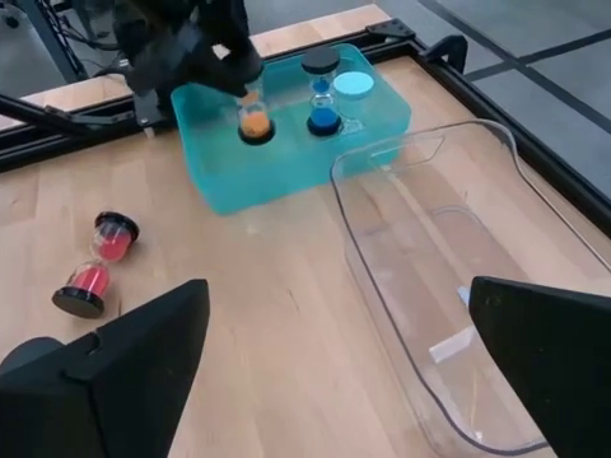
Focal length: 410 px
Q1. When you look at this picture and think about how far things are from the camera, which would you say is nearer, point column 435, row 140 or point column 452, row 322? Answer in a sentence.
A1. Between point column 435, row 140 and point column 452, row 322, the lens is nearest to point column 452, row 322.

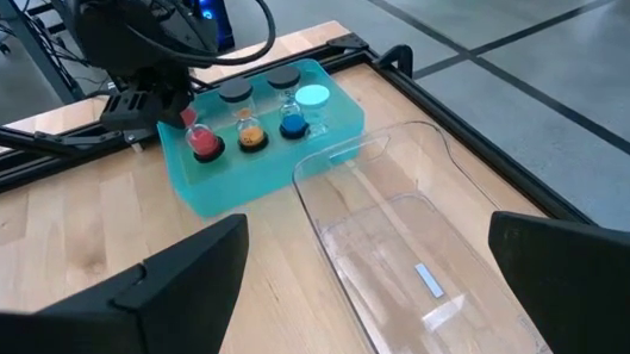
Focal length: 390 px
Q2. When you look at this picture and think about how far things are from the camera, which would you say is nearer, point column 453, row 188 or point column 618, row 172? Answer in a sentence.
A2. Between point column 453, row 188 and point column 618, row 172, the lens is nearest to point column 453, row 188.

